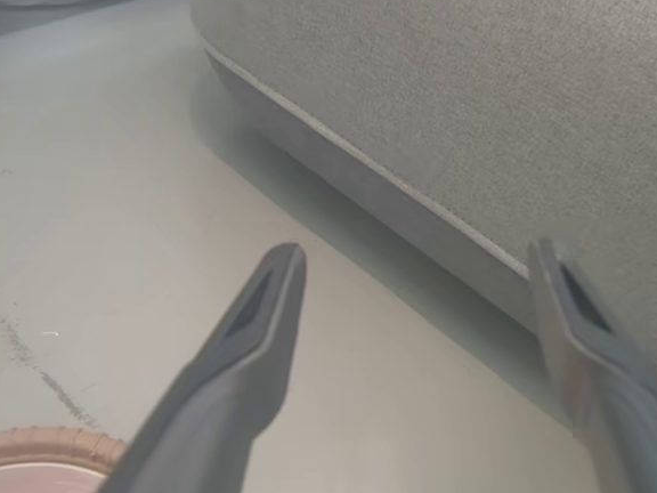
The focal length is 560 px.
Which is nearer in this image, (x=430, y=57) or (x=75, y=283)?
(x=430, y=57)

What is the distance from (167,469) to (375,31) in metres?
0.321

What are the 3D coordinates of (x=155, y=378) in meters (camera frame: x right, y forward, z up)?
(-0.116, 0.423, -0.089)

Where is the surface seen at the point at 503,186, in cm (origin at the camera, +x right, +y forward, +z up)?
(10.8, 33.8, 3.7)

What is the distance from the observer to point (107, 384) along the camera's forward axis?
41.6cm

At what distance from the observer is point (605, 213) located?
0.985 feet

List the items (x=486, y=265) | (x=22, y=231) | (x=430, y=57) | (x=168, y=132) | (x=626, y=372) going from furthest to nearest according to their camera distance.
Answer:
(x=168, y=132) → (x=22, y=231) → (x=486, y=265) → (x=430, y=57) → (x=626, y=372)

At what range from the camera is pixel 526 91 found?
29.4 centimetres

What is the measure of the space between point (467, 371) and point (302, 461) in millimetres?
143

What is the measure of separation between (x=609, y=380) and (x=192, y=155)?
53.6 cm

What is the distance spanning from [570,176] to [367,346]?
221 millimetres

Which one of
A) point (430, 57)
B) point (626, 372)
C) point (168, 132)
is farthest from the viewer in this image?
point (168, 132)

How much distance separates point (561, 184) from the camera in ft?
1.013

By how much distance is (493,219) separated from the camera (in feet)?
1.177

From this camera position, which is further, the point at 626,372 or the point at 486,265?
the point at 486,265

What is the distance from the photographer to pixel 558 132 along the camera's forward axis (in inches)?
11.56

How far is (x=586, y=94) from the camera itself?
10.71 inches

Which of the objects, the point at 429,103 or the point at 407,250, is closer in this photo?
the point at 429,103

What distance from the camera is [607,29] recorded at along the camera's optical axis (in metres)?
0.251

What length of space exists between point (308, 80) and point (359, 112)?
0.050 m

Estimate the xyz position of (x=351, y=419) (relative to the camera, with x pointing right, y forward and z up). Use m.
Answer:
(0.018, 0.417, -0.121)

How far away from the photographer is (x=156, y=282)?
1.545ft

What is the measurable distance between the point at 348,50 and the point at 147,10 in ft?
1.475
